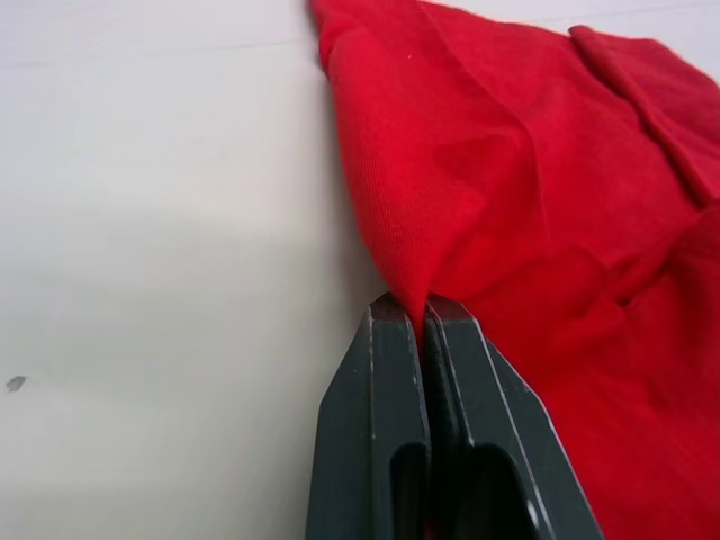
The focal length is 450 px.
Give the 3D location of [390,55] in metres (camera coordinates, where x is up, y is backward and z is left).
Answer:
(0.086, -0.176, -0.012)

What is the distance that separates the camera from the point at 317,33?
0.212 meters

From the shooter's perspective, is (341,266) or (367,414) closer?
(367,414)

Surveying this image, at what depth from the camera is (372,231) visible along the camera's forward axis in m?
0.094

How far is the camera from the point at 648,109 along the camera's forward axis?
18.2 cm

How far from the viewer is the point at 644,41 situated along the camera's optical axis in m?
0.228

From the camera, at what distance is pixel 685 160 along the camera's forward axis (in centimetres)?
15.8

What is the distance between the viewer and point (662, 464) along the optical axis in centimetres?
8.4

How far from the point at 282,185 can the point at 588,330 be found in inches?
3.68

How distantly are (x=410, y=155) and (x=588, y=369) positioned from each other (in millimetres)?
68

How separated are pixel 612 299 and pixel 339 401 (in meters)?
0.083

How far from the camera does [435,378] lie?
6.6 cm

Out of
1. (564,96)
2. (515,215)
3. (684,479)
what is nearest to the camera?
(684,479)

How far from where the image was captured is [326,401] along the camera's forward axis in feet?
0.212

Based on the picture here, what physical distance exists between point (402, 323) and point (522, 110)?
0.409 ft

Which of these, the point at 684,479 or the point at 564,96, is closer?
the point at 684,479

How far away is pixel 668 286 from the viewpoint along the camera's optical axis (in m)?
0.121

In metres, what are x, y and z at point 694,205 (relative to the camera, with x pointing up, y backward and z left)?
(0.022, -0.148, -0.113)

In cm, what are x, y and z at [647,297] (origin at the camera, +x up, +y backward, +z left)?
(-0.7, -11.5, -7.6)

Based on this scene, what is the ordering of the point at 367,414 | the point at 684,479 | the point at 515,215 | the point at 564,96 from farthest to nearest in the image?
the point at 564,96
the point at 515,215
the point at 684,479
the point at 367,414

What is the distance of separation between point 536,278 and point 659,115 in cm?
13.0

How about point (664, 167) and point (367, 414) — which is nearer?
point (367, 414)

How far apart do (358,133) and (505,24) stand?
152mm
